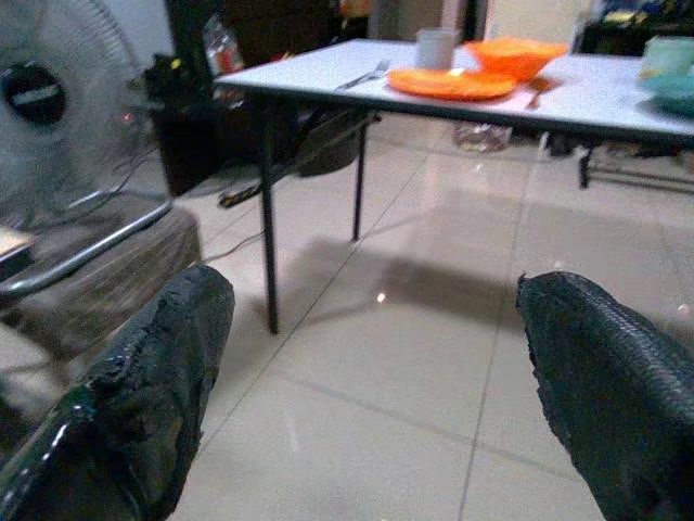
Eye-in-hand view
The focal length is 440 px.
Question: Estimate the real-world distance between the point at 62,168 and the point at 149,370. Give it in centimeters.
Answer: 87.0

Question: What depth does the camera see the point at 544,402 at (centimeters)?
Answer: 9.1

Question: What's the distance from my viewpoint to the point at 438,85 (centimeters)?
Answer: 73.2

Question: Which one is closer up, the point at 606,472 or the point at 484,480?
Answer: point at 606,472

